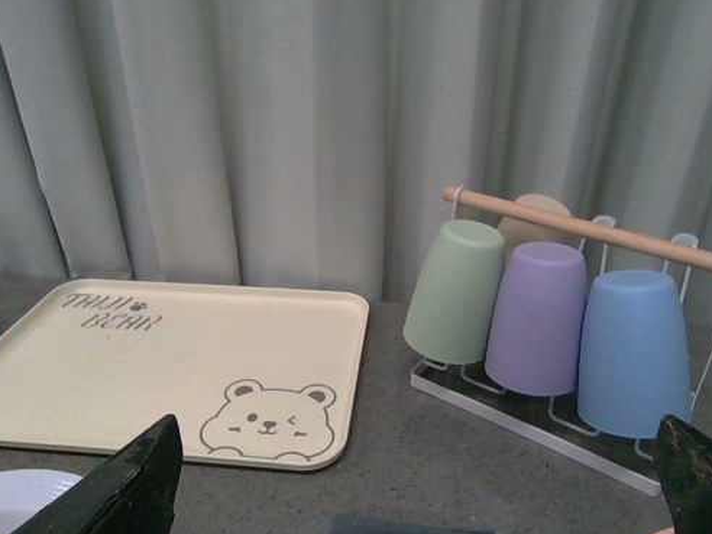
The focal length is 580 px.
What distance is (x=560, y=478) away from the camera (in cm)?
44.1

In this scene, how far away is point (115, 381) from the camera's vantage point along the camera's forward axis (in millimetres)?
556

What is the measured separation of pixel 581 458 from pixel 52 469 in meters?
0.43

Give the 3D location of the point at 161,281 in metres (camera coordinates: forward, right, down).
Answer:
(0.721, -0.243, 0.019)

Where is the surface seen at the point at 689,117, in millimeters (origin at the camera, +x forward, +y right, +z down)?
(562, 324, -145)

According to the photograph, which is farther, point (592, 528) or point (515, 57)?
point (515, 57)

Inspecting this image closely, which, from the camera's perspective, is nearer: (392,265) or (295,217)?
(295,217)

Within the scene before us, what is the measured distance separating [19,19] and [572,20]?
0.53 m

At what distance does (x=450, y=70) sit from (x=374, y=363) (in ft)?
0.98

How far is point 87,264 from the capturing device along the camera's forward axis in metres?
0.71

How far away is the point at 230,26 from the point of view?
0.58 metres

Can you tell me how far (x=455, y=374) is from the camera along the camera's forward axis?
1.775 ft

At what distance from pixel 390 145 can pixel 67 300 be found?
42.7cm

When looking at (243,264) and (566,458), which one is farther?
(243,264)

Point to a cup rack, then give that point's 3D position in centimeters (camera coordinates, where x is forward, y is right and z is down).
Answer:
[533, 427], at (47.9, 15.0, 13.6)

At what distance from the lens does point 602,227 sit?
17.80 inches

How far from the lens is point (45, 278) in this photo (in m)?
0.74

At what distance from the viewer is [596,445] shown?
458 mm
